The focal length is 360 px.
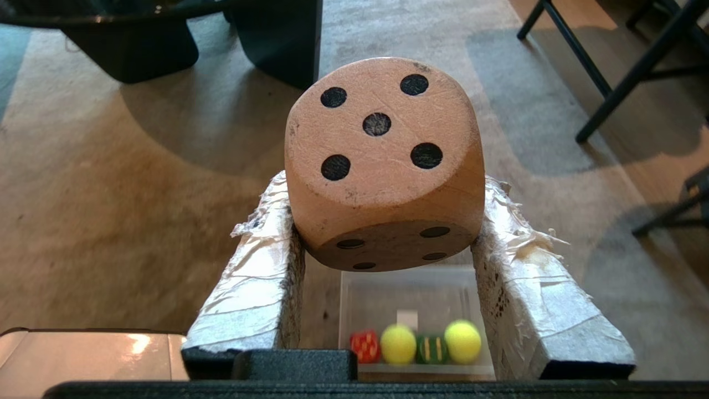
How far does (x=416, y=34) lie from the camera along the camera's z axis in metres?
1.099

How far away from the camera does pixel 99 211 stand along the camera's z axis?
81.7cm

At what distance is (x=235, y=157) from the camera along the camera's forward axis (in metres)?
0.883

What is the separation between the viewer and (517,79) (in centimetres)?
101.1

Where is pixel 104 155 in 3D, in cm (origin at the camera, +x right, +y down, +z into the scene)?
(-62.5, -12.1, 88.9)

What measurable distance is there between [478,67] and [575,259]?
0.589 metres

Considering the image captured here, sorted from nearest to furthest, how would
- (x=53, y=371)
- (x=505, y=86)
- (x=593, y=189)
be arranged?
(x=53, y=371)
(x=593, y=189)
(x=505, y=86)

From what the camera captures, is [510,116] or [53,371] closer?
[53,371]

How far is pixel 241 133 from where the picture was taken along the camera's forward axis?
91.9 centimetres

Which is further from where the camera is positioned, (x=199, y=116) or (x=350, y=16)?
(x=350, y=16)

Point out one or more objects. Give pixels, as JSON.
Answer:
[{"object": "clear box", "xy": [355, 288]}]

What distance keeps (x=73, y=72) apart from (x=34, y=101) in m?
0.127

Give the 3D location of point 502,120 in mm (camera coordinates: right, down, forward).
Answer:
(388, -219, 939)

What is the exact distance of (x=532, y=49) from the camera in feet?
3.507

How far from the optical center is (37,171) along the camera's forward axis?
86.9 centimetres

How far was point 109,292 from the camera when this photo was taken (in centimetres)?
73.2

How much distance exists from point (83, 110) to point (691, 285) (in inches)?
59.60

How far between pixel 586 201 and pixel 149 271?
3.249 feet
